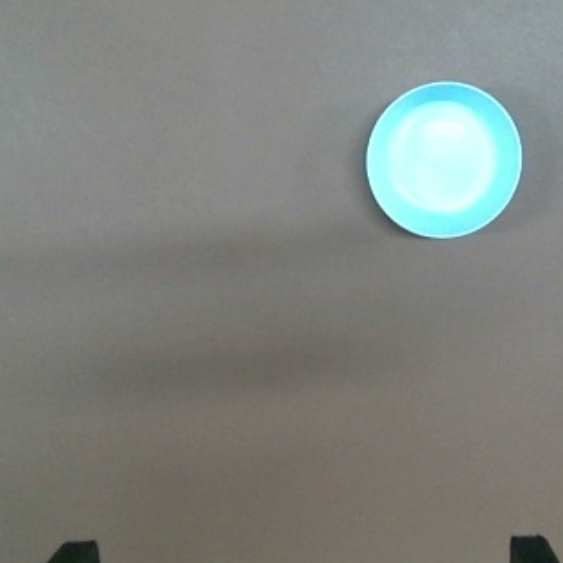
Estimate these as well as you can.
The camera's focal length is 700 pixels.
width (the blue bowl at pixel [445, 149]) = 12 cm.
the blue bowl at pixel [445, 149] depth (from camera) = 57 cm.
